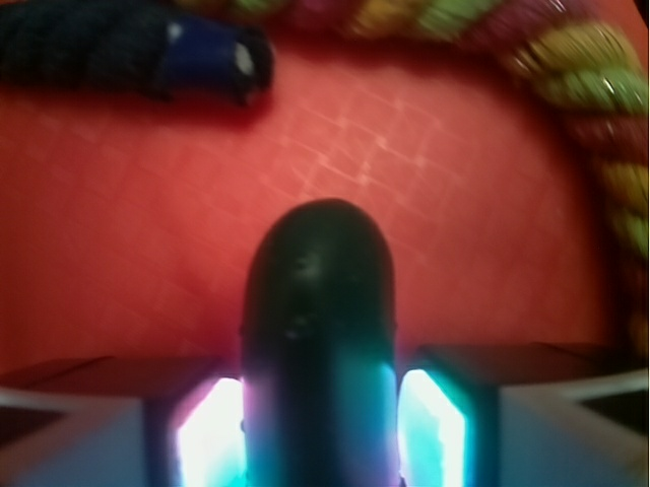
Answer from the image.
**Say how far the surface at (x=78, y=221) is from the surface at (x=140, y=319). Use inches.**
0.8in

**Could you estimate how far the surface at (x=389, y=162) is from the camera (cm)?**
5.6cm

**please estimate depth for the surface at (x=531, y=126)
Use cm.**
5.6cm

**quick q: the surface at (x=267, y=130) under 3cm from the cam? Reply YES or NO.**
NO

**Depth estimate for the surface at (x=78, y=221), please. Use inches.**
2.2in

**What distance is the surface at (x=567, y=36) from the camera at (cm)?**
4.3cm

